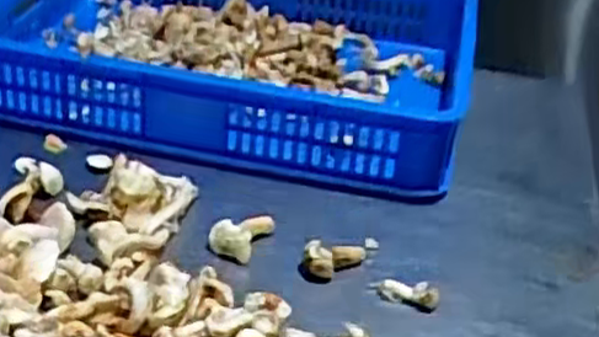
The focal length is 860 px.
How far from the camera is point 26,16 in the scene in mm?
1133

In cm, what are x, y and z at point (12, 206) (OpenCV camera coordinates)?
(-27.7, 3.6, 80.8)

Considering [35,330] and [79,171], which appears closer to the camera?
[35,330]

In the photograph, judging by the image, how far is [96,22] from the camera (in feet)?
3.771

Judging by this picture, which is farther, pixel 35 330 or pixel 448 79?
pixel 448 79

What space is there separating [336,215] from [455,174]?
0.153 meters

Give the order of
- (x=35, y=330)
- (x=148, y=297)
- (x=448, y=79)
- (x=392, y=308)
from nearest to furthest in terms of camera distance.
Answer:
(x=35, y=330) → (x=148, y=297) → (x=392, y=308) → (x=448, y=79)

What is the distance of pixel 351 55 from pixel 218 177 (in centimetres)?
29.1

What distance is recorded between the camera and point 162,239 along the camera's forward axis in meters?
0.814

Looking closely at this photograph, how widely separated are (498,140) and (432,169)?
169mm

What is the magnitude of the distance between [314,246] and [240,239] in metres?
0.070

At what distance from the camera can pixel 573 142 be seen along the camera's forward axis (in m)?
1.259

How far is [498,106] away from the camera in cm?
107.9

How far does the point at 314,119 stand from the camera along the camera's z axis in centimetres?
90.1

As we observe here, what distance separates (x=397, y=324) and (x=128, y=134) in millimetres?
368

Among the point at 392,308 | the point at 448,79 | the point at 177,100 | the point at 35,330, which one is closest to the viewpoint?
the point at 35,330

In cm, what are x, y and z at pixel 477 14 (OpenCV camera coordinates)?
(23.3, -20.3, 116.3)

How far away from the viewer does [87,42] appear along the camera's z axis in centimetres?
108.7

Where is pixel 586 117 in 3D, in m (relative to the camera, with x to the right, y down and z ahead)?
(0.426, -0.076, 1.332)

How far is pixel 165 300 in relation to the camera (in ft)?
2.286

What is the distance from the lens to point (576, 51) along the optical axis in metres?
1.606

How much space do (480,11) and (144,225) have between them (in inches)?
23.15
